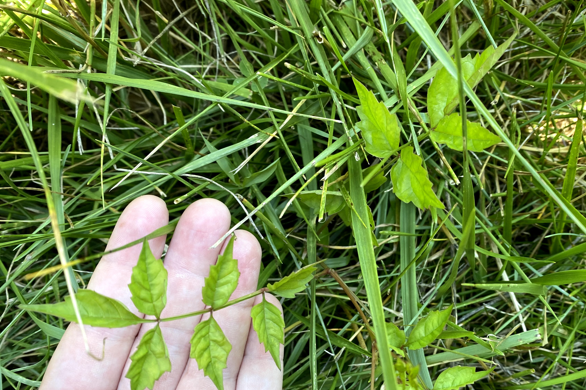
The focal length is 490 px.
- the green leaflet at pixel column 90, row 310 length: 4 cm
